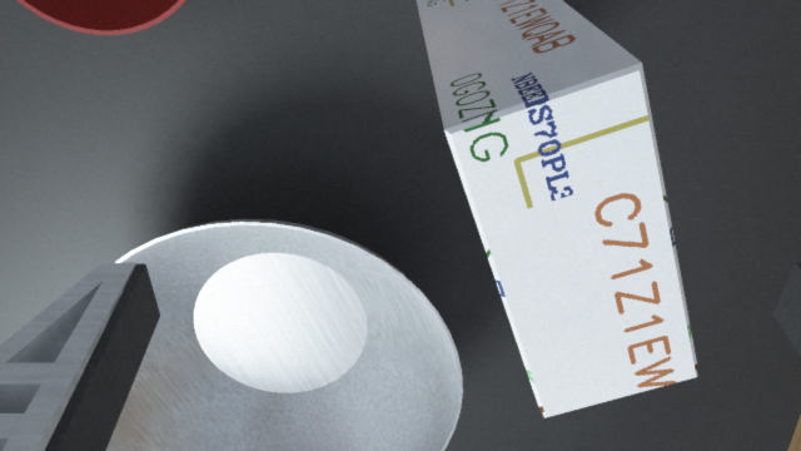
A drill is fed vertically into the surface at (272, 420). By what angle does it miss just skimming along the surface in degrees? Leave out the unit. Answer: 48
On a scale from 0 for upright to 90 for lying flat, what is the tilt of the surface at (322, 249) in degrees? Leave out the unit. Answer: 47
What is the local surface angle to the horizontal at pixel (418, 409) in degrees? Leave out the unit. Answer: 51
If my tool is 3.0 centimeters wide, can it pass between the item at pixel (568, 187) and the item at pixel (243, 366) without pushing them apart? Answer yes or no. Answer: yes
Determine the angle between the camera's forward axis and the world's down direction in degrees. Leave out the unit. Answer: 28
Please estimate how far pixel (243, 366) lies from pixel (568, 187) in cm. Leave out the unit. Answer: 28.6
